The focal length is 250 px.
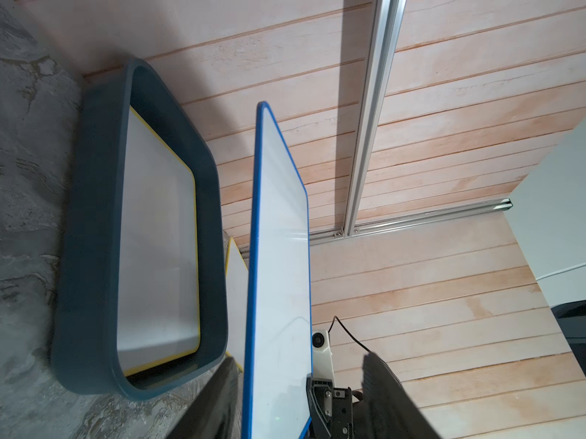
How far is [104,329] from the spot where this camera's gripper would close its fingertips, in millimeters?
184

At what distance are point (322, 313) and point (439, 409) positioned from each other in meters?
0.40

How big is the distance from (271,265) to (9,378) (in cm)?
20.4

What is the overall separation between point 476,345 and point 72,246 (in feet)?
3.08

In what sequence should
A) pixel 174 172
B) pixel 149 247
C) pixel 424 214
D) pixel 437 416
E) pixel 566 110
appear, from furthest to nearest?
pixel 424 214 → pixel 437 416 → pixel 566 110 → pixel 174 172 → pixel 149 247

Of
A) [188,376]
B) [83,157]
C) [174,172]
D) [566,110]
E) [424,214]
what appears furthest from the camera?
[424,214]

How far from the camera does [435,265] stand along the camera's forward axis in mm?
801

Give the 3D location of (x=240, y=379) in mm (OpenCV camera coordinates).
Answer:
(-130, 373, 607)

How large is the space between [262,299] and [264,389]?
0.06 m

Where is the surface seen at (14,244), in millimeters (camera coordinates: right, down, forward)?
(-221, 19, 202)

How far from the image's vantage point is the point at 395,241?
84.7 cm

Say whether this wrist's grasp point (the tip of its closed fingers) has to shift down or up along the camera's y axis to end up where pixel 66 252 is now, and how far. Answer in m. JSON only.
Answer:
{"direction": "up", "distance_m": 0.025}

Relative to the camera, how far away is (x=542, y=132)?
584mm

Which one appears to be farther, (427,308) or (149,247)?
(427,308)

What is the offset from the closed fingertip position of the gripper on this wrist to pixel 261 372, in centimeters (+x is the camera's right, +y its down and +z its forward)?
(-2.5, 4.8, 7.6)

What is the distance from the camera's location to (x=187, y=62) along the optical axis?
0.33m

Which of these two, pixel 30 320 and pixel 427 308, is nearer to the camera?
pixel 30 320

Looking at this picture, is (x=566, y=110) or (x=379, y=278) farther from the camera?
(x=379, y=278)

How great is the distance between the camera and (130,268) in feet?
0.94

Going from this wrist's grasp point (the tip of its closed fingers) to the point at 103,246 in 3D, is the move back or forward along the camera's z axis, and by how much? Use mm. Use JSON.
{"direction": "forward", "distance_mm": 123}

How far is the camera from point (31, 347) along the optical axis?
200 mm

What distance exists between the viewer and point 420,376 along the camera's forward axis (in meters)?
0.69

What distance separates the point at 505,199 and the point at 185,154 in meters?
1.00

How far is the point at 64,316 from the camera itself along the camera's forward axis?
0.21m

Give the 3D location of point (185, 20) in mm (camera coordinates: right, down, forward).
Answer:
(-123, -213, 290)

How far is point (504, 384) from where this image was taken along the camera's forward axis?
65.7 cm
